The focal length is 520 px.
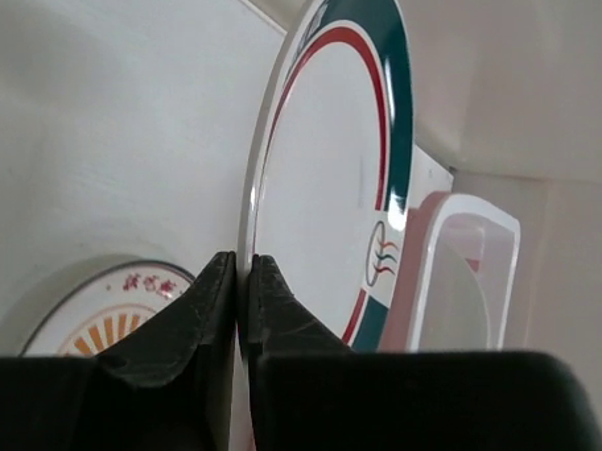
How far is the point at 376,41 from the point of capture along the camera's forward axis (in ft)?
0.67

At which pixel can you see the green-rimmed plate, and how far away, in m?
[332, 161], 0.200 m

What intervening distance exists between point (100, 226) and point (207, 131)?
0.11 metres

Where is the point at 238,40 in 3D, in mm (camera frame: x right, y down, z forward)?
(-50, -147, 401)

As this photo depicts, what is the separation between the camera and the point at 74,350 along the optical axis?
0.31 meters

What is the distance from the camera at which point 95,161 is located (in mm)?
307

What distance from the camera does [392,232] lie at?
268 millimetres

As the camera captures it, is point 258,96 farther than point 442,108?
No

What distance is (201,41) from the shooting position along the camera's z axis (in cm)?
36.6

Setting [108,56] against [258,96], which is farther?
[258,96]

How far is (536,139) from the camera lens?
0.64 meters

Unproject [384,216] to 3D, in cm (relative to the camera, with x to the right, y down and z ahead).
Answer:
(4.1, -0.4, 25.9)

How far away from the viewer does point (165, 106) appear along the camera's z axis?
34.5 centimetres

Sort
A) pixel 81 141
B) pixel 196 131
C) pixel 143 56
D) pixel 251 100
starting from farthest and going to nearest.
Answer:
pixel 251 100, pixel 196 131, pixel 143 56, pixel 81 141

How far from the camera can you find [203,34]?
0.37m

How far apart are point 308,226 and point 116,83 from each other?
0.19m

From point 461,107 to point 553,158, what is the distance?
8.39 inches

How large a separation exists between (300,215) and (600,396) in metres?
0.77
